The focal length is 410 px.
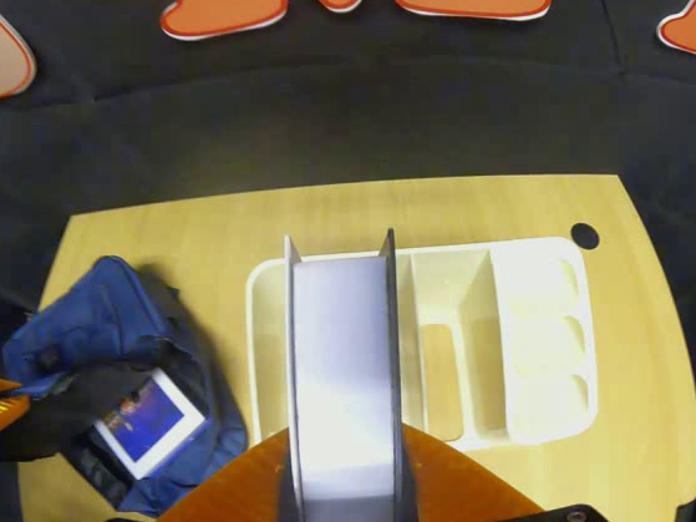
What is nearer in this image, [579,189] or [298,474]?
[298,474]

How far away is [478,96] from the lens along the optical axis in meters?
0.418

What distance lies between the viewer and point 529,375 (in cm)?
34.7

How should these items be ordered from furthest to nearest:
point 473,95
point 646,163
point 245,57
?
point 646,163, point 473,95, point 245,57

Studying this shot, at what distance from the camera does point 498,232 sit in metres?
0.601

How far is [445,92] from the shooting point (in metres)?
0.415

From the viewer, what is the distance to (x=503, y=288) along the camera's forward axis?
0.381m

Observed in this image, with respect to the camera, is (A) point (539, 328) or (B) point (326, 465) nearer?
(B) point (326, 465)

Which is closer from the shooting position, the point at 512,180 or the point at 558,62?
the point at 558,62

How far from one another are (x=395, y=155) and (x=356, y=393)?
501 millimetres

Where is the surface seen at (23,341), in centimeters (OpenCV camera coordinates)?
(-46.8, 13.2, 42.7)

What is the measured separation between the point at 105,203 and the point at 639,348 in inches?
37.14

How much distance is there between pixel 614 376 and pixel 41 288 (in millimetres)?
1044

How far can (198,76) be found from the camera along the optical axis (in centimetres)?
36.5

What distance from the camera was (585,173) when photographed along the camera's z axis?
0.629 m

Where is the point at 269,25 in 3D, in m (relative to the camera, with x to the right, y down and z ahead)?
(-0.069, -0.247, 0.306)

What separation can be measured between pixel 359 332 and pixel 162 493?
485 millimetres

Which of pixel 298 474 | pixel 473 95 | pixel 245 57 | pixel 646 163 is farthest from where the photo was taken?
pixel 646 163

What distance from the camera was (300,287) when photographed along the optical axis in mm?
127

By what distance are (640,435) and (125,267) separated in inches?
31.46

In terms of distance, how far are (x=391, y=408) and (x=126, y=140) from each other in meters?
0.525

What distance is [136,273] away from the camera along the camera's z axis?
19.29 inches

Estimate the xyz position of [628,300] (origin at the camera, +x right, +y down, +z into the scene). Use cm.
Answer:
(45.1, 7.1, 52.8)
